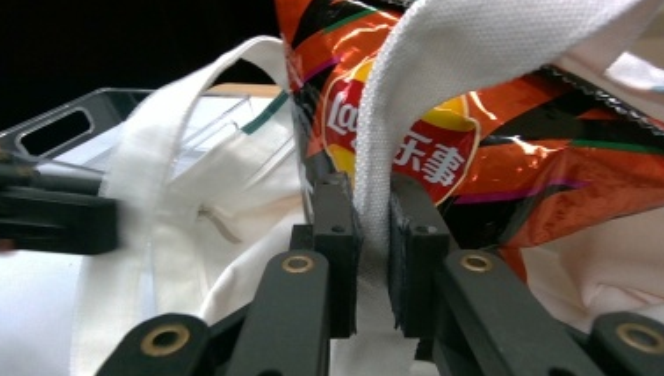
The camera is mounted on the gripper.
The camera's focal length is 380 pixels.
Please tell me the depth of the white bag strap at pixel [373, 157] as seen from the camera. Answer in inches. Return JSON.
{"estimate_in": 3.5}

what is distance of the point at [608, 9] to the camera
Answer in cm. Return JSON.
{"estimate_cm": 7.7}

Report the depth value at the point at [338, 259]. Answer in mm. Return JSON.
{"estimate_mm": 75}

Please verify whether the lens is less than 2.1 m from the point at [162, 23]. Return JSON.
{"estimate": true}

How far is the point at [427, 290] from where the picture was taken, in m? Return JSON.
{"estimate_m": 0.074}

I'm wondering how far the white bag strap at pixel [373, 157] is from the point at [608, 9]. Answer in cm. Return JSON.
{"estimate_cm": 5.8}

